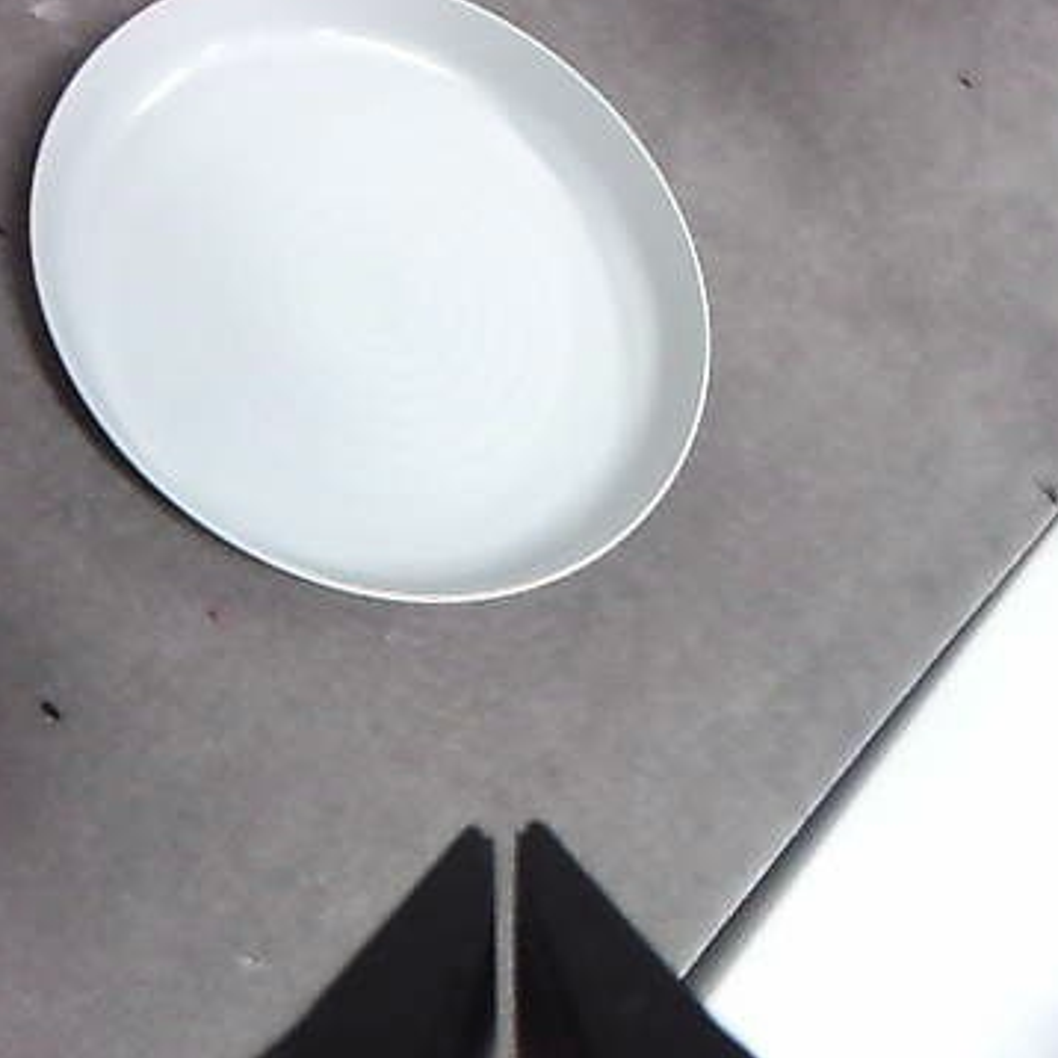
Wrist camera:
### the plate how wide
[1] 18.7 centimeters
[2] 10.9 centimeters
1

### What's the z-distance of the plate from the camera?
[1] 9.7 centimeters
[2] 72.4 centimeters
[3] 37.0 centimeters
[4] 18.9 centimeters
3

